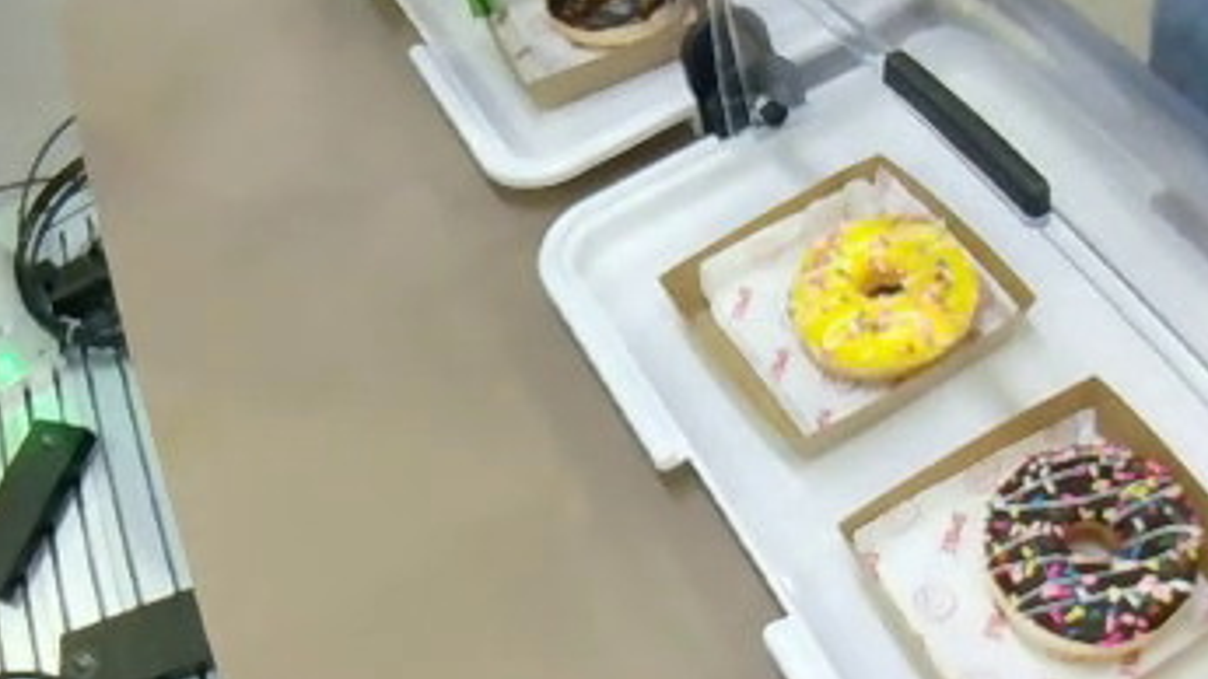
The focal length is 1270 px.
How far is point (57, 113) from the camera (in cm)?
247.2
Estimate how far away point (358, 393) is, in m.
0.70
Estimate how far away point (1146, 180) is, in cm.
41.1
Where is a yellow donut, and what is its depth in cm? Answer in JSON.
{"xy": [887, 285], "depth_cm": 61.0}
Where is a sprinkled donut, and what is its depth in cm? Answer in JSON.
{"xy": [1090, 523], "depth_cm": 49.8}
